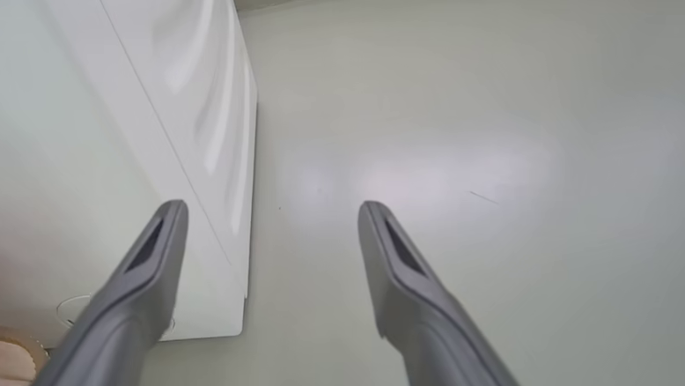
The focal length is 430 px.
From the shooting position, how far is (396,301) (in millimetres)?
86

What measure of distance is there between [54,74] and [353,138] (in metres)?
0.474

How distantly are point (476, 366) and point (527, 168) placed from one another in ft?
1.757

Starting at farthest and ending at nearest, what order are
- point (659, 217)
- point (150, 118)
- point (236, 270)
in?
point (659, 217) > point (236, 270) > point (150, 118)

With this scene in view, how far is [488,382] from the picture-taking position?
6.9cm

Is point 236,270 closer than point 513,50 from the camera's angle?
Yes

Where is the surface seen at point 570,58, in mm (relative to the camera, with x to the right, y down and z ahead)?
(329, -199, 684)

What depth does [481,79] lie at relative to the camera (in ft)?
2.221

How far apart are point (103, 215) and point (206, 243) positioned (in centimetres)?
9.2

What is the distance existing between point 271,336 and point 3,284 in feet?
0.822

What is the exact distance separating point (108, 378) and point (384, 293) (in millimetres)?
50

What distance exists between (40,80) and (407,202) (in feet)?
1.423

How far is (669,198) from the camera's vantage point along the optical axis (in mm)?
525

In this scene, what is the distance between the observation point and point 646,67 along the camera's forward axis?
25.76 inches

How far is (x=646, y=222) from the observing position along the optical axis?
509 mm

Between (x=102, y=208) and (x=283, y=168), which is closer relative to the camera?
(x=102, y=208)

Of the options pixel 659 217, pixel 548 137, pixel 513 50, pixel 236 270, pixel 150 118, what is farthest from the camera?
pixel 513 50

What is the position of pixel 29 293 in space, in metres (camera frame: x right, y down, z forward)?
(-0.258, 0.086, 0.329)

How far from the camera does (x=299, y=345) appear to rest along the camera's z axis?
1.463 ft

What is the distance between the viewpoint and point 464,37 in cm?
74.7

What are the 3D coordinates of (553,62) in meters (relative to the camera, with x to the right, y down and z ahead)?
(0.306, -0.194, 0.684)

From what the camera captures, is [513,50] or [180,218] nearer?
[180,218]

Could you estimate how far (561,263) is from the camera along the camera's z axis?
0.488 m
